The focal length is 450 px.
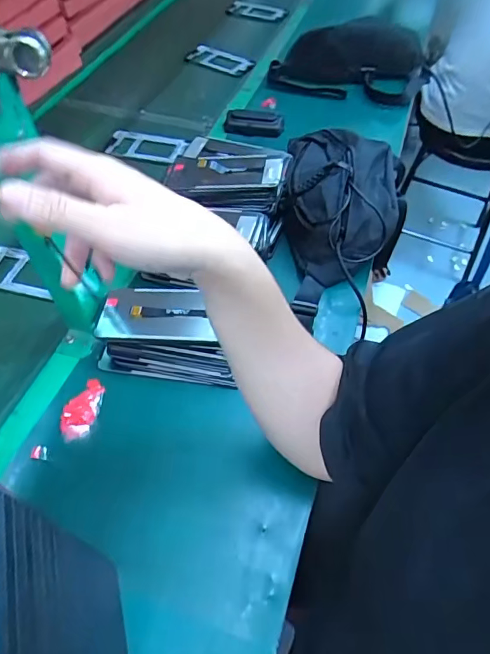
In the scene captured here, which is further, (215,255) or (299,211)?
(299,211)

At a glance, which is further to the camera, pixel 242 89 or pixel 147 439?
pixel 242 89

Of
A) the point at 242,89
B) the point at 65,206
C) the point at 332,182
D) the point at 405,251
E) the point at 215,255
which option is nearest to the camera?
the point at 65,206

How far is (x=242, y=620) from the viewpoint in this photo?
15.66 inches

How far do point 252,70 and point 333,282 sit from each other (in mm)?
679

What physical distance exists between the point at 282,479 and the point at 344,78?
83.0 cm

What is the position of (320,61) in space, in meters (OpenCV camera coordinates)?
(0.153, -0.536, 0.913)

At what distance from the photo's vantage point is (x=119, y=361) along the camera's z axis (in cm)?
54.1

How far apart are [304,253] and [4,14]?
3.156 feet

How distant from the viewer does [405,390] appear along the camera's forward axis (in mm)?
337

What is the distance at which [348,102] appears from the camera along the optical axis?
932mm

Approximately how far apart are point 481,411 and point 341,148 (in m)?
0.54

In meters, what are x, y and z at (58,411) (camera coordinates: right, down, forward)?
(-0.212, 0.096, 0.513)

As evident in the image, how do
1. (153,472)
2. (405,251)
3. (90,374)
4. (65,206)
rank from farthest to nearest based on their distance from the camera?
1. (405,251)
2. (90,374)
3. (153,472)
4. (65,206)

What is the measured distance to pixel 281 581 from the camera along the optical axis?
0.41 m

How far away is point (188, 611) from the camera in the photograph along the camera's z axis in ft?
1.30

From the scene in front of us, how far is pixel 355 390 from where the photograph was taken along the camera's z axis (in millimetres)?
367

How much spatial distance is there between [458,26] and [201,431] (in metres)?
1.36

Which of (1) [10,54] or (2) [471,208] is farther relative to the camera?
(2) [471,208]

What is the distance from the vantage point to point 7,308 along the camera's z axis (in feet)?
2.04

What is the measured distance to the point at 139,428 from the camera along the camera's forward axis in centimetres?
51.2

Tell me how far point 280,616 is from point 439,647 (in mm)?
174

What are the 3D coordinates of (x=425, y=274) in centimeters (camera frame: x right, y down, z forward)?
(69.1, -20.0, 173.3)
